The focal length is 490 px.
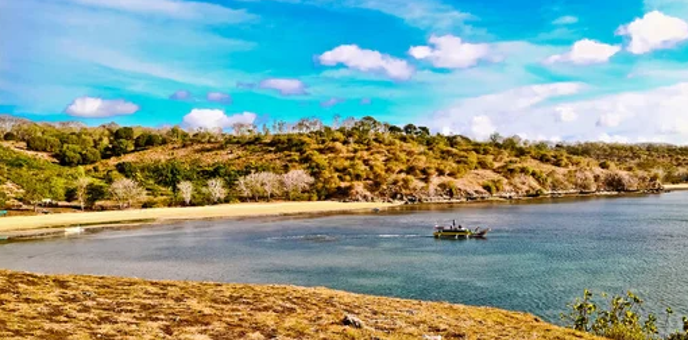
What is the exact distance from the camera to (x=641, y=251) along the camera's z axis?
48898mm

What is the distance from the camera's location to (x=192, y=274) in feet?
138

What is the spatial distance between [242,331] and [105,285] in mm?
10929

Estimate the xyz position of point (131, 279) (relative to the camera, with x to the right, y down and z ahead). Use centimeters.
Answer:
(-1208, 628, 2827)

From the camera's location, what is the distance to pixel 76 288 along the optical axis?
933 inches

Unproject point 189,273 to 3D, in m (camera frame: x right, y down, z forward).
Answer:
(-13.32, 8.95, 42.74)

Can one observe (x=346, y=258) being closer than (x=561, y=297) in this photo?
No

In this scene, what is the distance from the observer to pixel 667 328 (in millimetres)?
24307

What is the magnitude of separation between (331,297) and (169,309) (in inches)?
338

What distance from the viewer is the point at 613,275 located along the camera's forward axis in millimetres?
37783

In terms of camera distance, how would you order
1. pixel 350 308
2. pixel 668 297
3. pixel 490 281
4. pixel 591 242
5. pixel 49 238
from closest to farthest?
pixel 350 308, pixel 668 297, pixel 490 281, pixel 591 242, pixel 49 238

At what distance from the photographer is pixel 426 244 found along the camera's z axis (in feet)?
194

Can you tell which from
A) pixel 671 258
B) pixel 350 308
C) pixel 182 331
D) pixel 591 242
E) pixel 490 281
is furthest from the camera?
pixel 591 242

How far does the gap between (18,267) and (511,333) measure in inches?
1773

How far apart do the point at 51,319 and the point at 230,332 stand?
631 centimetres

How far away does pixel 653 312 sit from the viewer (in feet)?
90.1

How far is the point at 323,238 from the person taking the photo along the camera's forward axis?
6675 cm

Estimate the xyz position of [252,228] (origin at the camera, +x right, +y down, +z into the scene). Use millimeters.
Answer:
(-14639, 9519, 79471)

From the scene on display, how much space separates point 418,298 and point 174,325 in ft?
58.3

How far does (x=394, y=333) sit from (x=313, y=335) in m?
3.22

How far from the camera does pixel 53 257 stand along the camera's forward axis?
5309cm

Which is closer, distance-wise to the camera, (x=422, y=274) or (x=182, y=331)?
(x=182, y=331)

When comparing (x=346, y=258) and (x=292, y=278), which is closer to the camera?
(x=292, y=278)
